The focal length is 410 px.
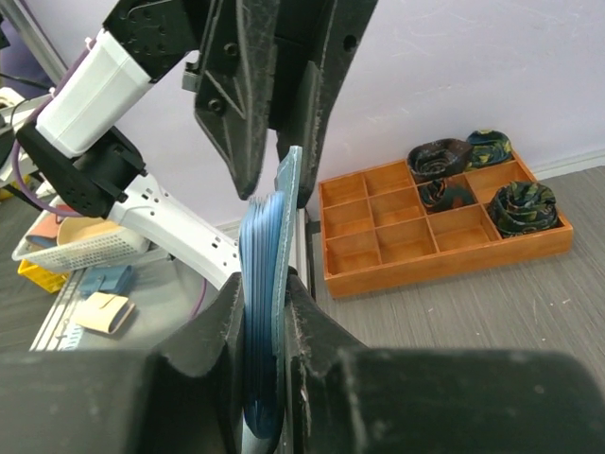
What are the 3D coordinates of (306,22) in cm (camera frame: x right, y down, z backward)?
(0.2, -10.1, -20.4)

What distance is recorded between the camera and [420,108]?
0.733 meters

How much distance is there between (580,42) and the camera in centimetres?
66.5

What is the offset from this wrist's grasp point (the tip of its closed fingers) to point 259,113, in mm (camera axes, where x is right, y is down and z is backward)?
(-4, -68, -23)

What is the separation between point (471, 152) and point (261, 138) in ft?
2.079

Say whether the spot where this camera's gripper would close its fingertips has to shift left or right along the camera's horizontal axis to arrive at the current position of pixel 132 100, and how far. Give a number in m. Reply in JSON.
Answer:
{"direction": "left", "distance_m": 0.136}

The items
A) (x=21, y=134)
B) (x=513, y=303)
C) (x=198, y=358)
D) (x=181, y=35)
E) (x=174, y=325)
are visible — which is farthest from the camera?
(x=174, y=325)

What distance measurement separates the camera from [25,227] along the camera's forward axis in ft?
10.163

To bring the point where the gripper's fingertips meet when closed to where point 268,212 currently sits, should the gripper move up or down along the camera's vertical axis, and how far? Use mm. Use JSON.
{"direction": "up", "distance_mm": 24}

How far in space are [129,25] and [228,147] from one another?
0.553ft

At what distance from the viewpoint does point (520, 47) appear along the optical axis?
66.8cm

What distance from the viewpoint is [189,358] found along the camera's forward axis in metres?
0.071

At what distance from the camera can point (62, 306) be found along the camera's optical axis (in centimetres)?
83.4

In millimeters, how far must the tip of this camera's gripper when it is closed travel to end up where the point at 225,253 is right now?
374

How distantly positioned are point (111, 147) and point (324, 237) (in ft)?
1.219

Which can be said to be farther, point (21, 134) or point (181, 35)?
point (21, 134)

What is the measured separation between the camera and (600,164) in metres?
0.705

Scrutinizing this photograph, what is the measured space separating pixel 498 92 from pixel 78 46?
0.699 m

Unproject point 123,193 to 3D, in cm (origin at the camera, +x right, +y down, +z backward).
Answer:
(-21.0, -3.9, -46.4)

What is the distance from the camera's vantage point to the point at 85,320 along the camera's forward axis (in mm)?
765

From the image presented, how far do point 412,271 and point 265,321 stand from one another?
0.545 metres

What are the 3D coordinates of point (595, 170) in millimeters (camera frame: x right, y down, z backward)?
(473, -91, -696)

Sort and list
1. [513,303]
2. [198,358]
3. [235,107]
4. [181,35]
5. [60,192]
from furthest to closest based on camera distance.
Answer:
[513,303]
[60,192]
[181,35]
[235,107]
[198,358]

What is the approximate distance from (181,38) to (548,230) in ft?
1.753

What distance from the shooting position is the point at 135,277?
0.855m

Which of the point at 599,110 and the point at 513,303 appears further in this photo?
the point at 599,110

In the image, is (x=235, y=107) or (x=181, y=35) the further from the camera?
(x=181, y=35)
